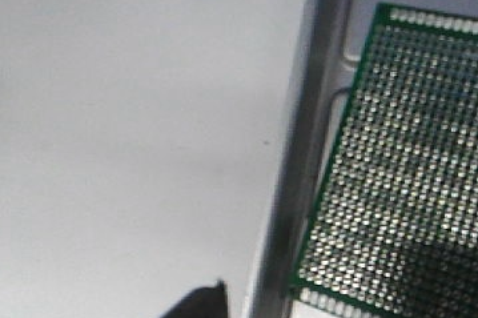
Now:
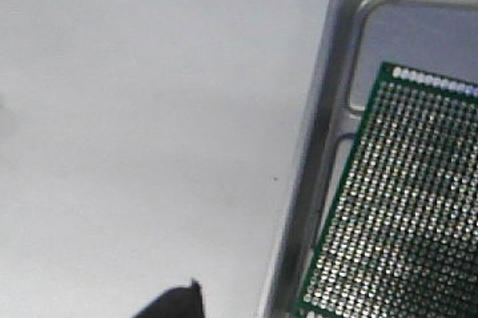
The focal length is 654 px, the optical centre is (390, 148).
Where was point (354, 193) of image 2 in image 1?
[350, 154]
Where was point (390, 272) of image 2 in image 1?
[391, 241]
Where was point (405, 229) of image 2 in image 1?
[406, 192]
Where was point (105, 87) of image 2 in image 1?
[88, 49]
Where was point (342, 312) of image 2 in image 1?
[339, 287]
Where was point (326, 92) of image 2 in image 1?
[317, 41]
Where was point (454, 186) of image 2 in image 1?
[461, 140]
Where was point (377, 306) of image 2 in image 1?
[377, 281]
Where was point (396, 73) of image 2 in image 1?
[393, 15]
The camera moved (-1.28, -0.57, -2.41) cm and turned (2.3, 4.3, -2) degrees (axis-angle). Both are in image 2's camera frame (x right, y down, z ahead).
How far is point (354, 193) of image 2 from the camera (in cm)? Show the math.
Match in image 1: (350, 154)
Lens distortion: small
With the camera's turn undone = (350, 154) rotated by (-2.3, -4.3, 2) degrees = (300, 178)
Parallax in x = 300 - 354 = -54 px
Pixels from centre = 300 - 390 = -90 px
Depth = (focal length * move right - pixels from centre * move ahead) / parallax = (654 * (-1.28) - (-90) * (-2.41)) / (-54) = (-837.12 - 216.9) / (-54) = -1054.02 / (-54) = 19.5 cm
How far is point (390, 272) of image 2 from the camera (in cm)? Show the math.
Match in image 1: (391, 241)
Lens distortion: small
With the camera's turn undone = (391, 241) rotated by (-2.3, -4.3, 2) degrees = (338, 267)
Parallax in x = 338 - 390 = -52 px
Pixels from centre = 338 - 390 = -52 px
Depth = (focal length * move right - pixels from centre * move ahead) / parallax = (654 * (-1.28) - (-52) * (-2.41)) / (-52) = (-837.12 - 125.32) / (-52) = -962.44 / (-52) = 18.5 cm
